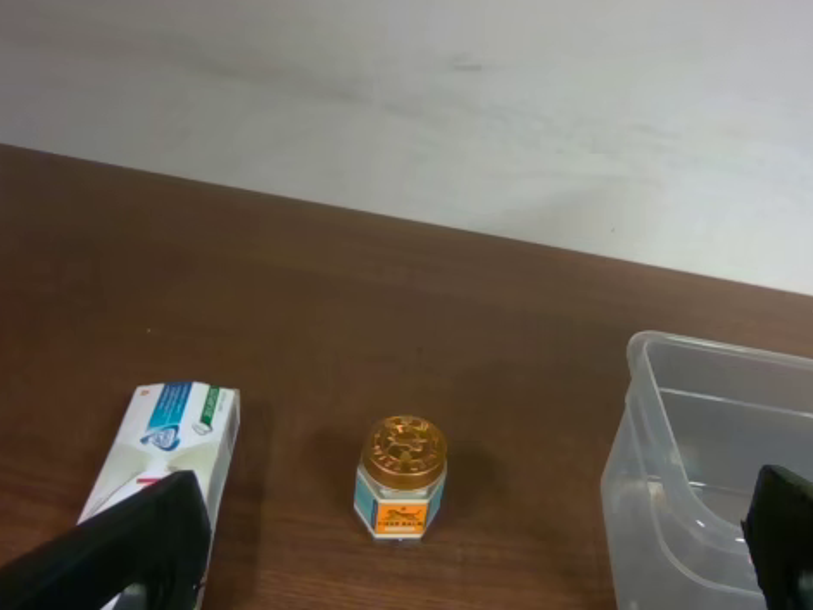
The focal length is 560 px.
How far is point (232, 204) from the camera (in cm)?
57.7
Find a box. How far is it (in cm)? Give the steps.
Position in the image: (180, 425)
Edges: (114, 445), (227, 471)
Size in pixels = sqrt((227 - 114)^2 + (471 - 445)^2) = 116 px
Real size ≈ 5.2 cm
Distance from the camera = focal length * real size / size in pixels = 560 * 5.2 / 116 = 25.1 cm
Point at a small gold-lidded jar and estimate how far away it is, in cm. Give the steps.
Position in the image: (403, 462)
Edges: (393, 538), (408, 416)
Size in pixels = sqrt((408 - 393)^2 + (538 - 416)^2) = 123 px
Real size ≈ 5.9 cm
Distance from the camera = focal length * real size / size in pixels = 560 * 5.9 / 123 = 26.9 cm
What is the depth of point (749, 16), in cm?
51.3
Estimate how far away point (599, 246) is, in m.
0.629
